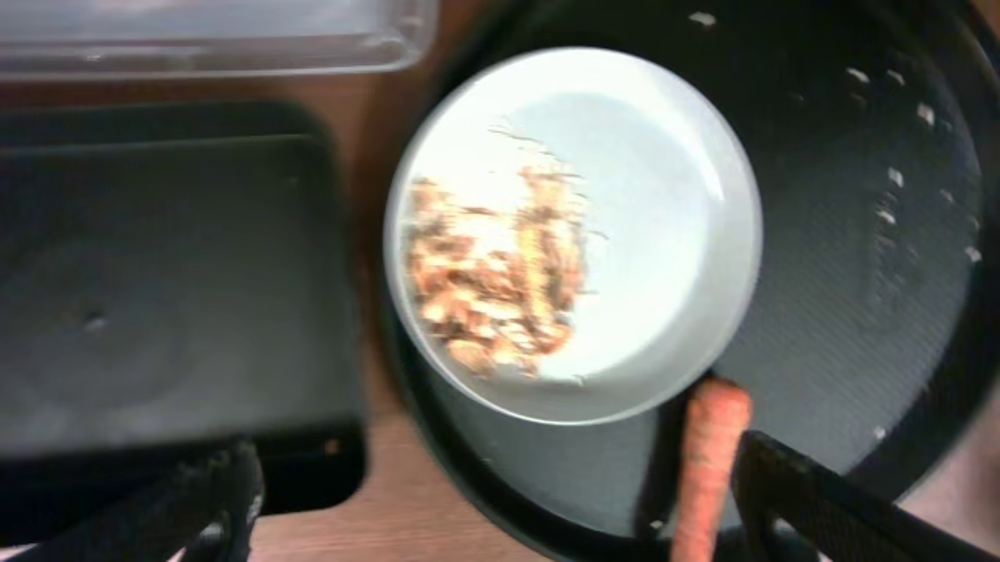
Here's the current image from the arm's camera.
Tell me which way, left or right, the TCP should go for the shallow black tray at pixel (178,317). left
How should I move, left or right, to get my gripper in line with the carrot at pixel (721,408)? right
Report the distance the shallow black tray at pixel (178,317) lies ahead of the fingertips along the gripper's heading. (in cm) roughly 14.8 cm
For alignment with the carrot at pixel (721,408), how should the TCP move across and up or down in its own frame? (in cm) right 11.6 cm, then down 10.5 cm
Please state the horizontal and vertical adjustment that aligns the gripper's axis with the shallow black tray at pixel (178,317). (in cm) left 16.2 cm, then down 5.5 cm
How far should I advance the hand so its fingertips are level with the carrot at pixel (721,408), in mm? roughly 140 mm
